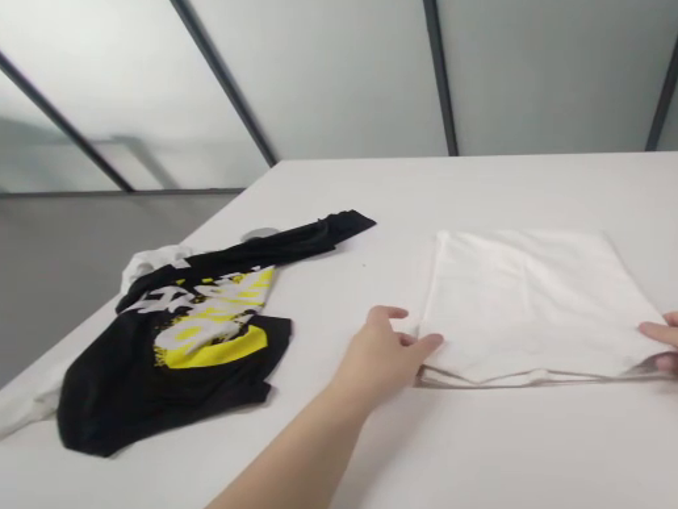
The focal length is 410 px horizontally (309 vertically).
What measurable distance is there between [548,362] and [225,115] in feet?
7.92

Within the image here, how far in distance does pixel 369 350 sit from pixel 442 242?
0.31m

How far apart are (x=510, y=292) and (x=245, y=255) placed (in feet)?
1.38

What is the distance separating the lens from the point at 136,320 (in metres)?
0.63

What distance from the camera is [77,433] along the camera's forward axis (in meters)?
0.53

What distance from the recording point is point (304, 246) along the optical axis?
72.5 centimetres

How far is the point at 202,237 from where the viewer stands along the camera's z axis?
861 millimetres

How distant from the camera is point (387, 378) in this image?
38.8 centimetres

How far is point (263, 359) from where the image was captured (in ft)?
1.78

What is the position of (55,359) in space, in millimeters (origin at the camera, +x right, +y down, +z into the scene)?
(-329, 177, 655)

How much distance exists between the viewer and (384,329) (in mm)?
442

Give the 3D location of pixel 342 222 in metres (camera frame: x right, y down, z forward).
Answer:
(0.015, -0.075, 0.786)

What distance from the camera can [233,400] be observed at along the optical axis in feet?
1.66

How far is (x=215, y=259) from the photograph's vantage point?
724 mm

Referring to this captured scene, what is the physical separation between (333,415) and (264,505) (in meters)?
0.09

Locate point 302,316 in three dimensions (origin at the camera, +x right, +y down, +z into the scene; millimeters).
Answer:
(-41, 113, 602)

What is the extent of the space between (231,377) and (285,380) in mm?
58
